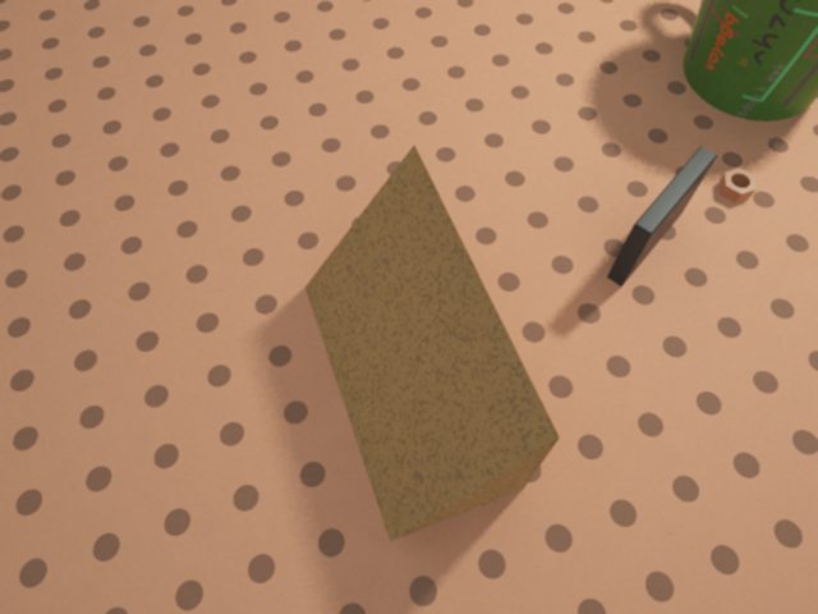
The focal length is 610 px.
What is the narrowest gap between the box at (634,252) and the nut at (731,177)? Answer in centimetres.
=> 2.7 centimeters.
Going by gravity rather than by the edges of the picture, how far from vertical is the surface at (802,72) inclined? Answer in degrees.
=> 5°.
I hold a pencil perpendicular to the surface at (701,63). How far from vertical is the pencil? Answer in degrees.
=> 84°.
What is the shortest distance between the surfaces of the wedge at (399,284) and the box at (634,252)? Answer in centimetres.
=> 8.7 centimeters.
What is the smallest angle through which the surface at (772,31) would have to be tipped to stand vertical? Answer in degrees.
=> 4°.
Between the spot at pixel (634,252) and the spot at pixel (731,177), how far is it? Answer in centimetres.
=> 10.0 centimeters.
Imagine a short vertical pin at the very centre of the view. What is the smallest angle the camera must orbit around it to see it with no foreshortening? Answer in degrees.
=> 62°.
